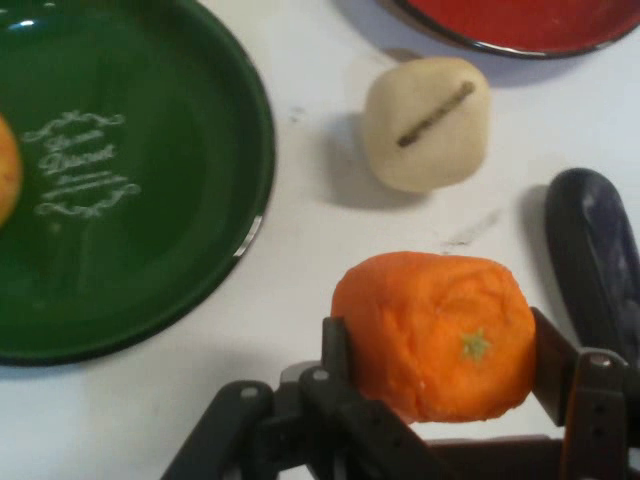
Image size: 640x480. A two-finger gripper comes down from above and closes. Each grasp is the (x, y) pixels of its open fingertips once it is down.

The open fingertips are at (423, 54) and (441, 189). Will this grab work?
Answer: Yes

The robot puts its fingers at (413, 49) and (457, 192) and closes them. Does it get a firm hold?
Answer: Yes

